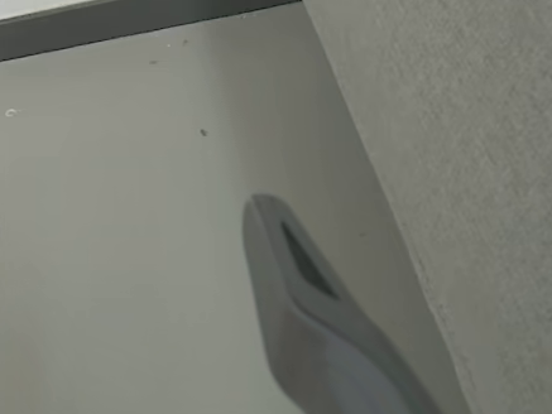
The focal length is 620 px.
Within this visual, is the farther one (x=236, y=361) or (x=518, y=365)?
(x=236, y=361)

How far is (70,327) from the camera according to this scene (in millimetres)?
401

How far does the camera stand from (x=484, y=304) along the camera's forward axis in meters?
0.247

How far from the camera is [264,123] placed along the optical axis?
496 millimetres

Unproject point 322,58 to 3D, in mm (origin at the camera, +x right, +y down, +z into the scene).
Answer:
(36, -120, 529)

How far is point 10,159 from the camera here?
467 mm

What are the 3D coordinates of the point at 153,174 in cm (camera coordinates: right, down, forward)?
(-9.0, -2.5, 46.6)

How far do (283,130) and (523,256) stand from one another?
0.293m

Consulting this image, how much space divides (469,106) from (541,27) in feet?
0.136

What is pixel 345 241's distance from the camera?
44.6cm

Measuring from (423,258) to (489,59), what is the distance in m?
0.105

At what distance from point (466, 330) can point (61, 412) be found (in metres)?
0.241

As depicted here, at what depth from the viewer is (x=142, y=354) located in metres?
0.397

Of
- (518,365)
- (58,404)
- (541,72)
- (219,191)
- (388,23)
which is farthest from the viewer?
(219,191)

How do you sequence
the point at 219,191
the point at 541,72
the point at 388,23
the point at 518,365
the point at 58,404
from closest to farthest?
the point at 541,72 → the point at 518,365 → the point at 388,23 → the point at 58,404 → the point at 219,191

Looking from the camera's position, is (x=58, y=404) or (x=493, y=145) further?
(x=58, y=404)

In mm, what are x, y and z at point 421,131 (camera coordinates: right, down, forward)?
(54, -30, 268)

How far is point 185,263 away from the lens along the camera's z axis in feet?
1.416

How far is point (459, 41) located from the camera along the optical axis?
0.750ft

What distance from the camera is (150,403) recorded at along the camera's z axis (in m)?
0.382

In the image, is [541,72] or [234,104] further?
[234,104]

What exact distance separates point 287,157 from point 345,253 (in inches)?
3.35
